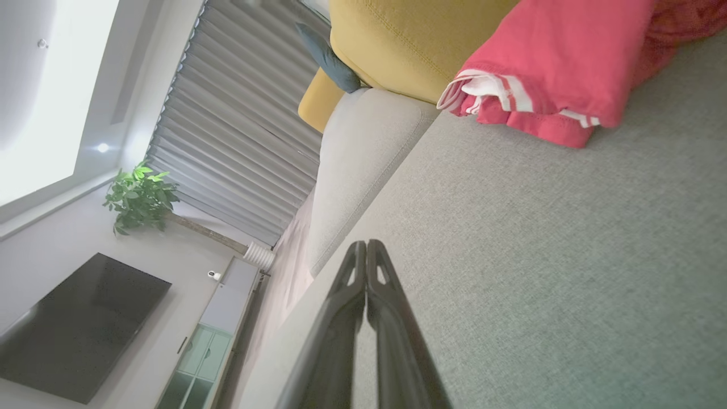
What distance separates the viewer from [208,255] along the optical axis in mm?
3497

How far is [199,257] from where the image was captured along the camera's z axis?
3.38m

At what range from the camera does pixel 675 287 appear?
11.9 cm

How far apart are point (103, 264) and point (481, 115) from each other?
3.48 meters

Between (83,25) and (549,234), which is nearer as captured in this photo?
(549,234)

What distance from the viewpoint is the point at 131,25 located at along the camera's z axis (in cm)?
256.2

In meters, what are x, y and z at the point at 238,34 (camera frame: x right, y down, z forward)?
(-1.433, -2.200, 3.135)

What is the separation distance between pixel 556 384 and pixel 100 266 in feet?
11.49

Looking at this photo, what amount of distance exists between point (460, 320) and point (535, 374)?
5.9 cm

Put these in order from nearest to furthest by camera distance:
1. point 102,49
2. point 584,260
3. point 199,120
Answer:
1. point 584,260
2. point 102,49
3. point 199,120

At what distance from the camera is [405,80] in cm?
69.0

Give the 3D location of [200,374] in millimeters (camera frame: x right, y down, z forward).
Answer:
(-1256, 1130, 2114)

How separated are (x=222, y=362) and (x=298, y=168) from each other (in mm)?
2566

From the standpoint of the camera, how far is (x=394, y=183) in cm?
43.4

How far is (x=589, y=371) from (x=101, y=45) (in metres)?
3.76

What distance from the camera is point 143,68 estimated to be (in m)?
3.08

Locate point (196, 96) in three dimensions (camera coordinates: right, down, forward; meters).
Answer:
(-2.065, -1.605, 3.388)

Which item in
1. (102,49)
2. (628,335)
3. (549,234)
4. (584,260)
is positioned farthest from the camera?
(102,49)

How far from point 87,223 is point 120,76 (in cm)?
158.3

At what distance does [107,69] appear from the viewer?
260.7 cm

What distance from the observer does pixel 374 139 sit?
0.76 m

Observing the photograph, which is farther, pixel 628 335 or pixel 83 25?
pixel 83 25

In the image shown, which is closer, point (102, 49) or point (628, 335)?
point (628, 335)
